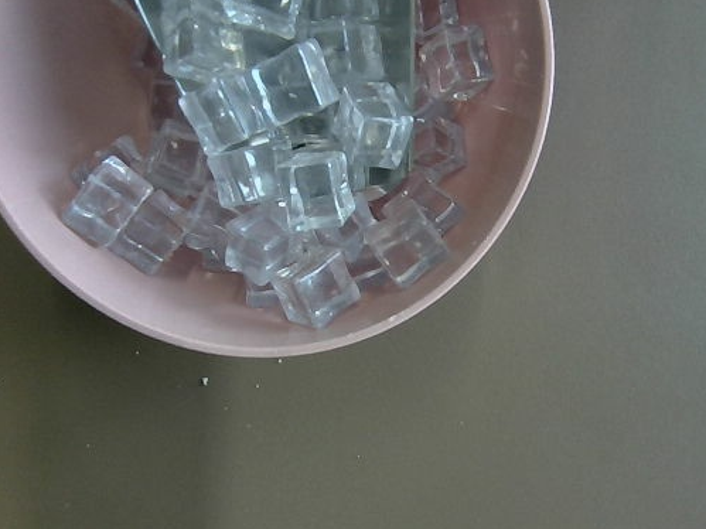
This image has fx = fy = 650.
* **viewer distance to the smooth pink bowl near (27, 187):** 9.4 in.
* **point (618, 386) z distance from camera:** 13.0 in.
